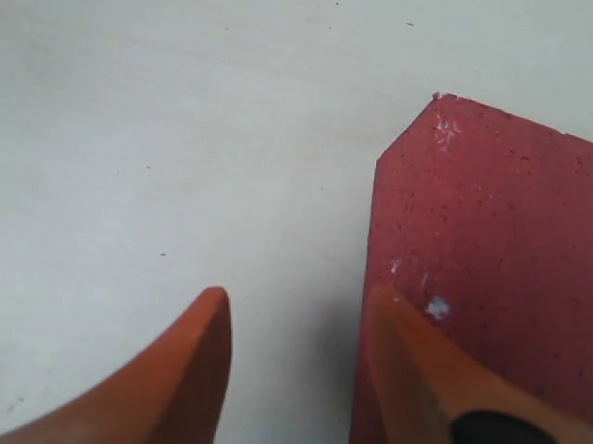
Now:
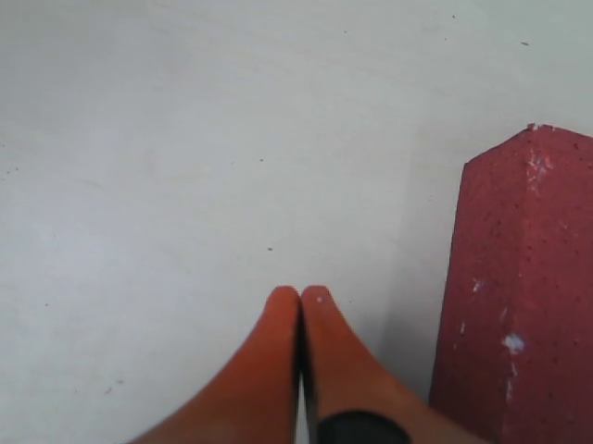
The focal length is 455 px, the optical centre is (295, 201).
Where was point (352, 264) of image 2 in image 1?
[248, 262]
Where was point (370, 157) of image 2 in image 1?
[261, 155]
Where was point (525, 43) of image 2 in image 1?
[411, 24]
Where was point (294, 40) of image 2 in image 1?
[175, 43]
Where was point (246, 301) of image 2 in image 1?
[143, 310]
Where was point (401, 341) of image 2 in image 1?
[300, 330]
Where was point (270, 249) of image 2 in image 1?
[163, 255]
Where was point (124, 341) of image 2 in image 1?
[21, 363]
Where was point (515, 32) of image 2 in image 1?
[401, 16]
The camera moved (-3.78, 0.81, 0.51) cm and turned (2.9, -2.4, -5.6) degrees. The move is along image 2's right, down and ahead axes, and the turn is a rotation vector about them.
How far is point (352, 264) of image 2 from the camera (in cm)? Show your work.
In image 1: (248, 262)
Lens distortion: small
With the camera's turn undone = (248, 262) rotated by (-2.9, 2.4, 5.6) degrees = (260, 281)
Parallax in x = 260 - 352 = -92 px
Pixels from centre = 260 - 295 = -35 px
Depth = (focal length * move right - pixels from centre * move ahead) / parallax = (455 * (-3.78) - (-35) * 0.51) / (-92) = (-1719.9 - (-17.85)) / (-92) = -1702.05 / (-92) = 18.5 cm
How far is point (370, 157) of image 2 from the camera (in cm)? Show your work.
In image 1: (261, 155)
Lens distortion: small
With the camera's turn undone = (261, 155) rotated by (-2.9, 2.4, 5.6) degrees = (284, 176)
Parallax in x = 284 - 370 = -86 px
Pixels from centre = 284 - 295 = -11 px
Depth = (focal length * move right - pixels from centre * move ahead) / parallax = (455 * (-3.78) - (-11) * 0.51) / (-86) = (-1719.9 - (-5.61)) / (-86) = -1714.29 / (-86) = 19.9 cm
